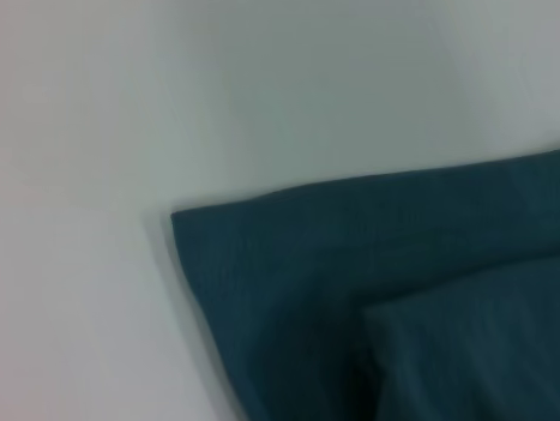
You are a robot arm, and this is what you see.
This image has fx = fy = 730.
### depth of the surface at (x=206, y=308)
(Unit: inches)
about 7.9 in

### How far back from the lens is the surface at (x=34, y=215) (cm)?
about 19.4 cm

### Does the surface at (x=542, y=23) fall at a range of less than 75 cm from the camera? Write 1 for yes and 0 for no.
1

